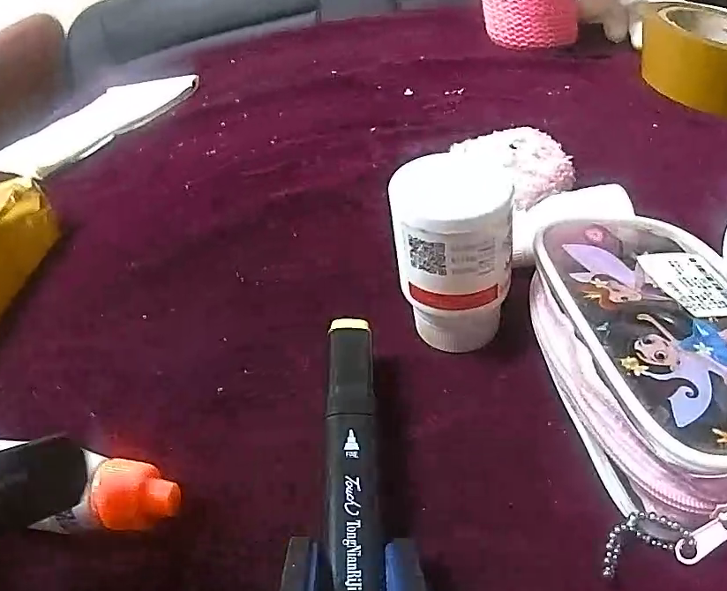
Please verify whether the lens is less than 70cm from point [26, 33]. No.
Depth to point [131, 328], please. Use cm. Roughly 21.4cm from the viewpoint.
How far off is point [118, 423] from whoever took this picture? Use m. 0.175m.
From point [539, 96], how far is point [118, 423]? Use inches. Roughly 12.0in in a straight line.
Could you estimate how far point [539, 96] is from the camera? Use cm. Roughly 32.3cm.
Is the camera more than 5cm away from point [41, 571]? Yes.
